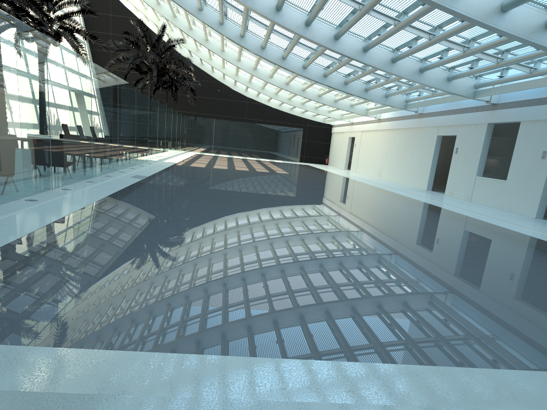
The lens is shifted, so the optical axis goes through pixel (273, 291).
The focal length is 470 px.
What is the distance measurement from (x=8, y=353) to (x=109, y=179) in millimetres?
9928

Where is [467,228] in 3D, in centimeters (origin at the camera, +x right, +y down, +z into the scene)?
(410, -133, 984)

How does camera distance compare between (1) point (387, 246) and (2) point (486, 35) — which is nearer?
(1) point (387, 246)

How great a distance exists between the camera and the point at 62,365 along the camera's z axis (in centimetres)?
257

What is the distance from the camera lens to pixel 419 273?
5.57 m

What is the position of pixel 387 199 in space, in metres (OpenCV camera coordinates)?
(3.55, -2.89, 14.57)

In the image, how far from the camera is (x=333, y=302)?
163 inches

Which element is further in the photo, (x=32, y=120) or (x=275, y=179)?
(x=275, y=179)

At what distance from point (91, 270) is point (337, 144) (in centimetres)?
3501

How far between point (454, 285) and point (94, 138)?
9780mm

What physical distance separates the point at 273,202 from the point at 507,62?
22.6ft

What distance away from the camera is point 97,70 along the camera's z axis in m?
11.4

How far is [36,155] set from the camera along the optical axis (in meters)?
8.05

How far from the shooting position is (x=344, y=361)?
3008 mm

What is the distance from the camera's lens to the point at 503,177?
17.8 m

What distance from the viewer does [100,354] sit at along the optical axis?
2764 millimetres

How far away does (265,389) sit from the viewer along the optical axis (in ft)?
8.30

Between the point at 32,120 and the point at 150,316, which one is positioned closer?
the point at 150,316

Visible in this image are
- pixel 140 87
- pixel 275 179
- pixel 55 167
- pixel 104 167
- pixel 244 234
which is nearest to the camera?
pixel 244 234

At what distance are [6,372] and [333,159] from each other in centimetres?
3770

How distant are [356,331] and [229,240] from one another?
314cm

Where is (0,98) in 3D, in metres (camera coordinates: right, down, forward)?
(-3.89, -2.75, 6.64)

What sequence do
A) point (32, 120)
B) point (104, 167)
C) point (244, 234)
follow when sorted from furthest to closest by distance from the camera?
point (104, 167) → point (32, 120) → point (244, 234)
